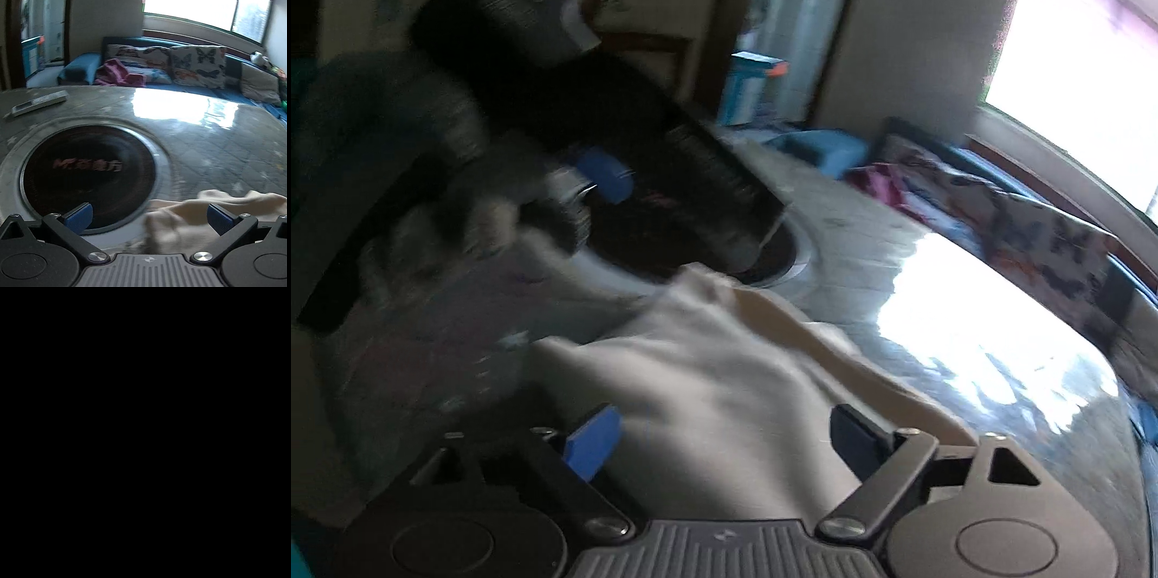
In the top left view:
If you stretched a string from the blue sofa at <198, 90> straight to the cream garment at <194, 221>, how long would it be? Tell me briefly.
Around 1631 mm.
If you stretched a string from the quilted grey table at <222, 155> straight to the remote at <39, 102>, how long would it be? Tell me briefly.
Around 462 mm.
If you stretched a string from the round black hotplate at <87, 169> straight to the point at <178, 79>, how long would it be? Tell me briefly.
Around 1634 mm.
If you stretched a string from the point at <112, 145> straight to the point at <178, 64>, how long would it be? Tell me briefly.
Around 1658 mm.
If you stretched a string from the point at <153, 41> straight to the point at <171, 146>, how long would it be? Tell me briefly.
Around 1737 mm.
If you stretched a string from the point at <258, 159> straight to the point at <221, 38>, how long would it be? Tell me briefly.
Around 2690 mm.
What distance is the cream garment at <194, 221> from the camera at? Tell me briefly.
It's about 196 mm away.
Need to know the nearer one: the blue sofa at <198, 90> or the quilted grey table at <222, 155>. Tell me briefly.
The quilted grey table is closest.
